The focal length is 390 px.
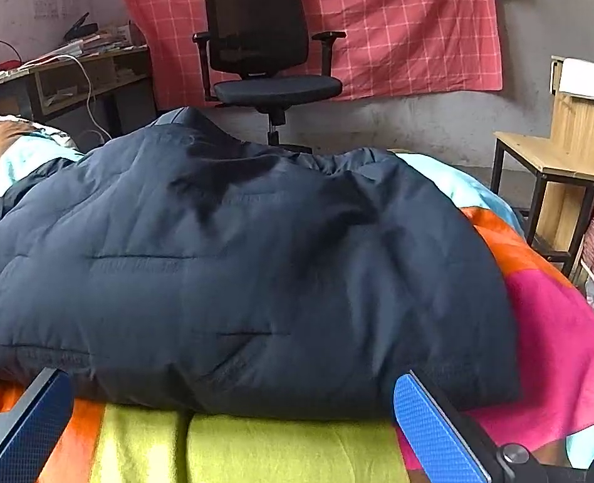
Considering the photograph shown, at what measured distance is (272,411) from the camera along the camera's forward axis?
21.7 centimetres

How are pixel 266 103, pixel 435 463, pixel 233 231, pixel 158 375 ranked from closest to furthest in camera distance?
pixel 435 463
pixel 158 375
pixel 233 231
pixel 266 103

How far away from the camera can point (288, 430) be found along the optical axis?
23.4 cm

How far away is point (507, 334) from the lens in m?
0.222

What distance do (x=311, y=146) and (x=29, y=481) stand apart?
6.648 ft

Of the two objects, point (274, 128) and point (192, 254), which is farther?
point (274, 128)

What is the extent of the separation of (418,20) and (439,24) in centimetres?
12.4

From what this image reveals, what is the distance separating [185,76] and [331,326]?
6.012ft

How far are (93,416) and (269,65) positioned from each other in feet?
5.546

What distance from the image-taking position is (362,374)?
0.673ft

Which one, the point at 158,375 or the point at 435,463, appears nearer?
the point at 435,463

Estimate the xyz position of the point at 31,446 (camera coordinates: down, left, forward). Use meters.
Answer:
(0.052, 0.065, 0.070)

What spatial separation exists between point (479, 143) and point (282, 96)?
4.091 ft

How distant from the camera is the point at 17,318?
0.209 meters

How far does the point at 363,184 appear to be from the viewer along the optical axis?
341 mm

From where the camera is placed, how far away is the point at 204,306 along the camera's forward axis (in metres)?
0.211

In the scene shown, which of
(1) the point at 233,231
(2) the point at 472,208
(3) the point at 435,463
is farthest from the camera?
(2) the point at 472,208

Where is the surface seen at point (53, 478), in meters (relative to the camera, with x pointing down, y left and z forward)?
(0.169, 0.166, 0.194)

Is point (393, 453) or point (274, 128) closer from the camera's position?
point (393, 453)

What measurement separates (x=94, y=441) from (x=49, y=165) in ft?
1.127

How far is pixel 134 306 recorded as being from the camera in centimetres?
21.0

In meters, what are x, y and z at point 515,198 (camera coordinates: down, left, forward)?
(-0.223, -1.098, 1.692)

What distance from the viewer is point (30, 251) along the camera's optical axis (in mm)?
239
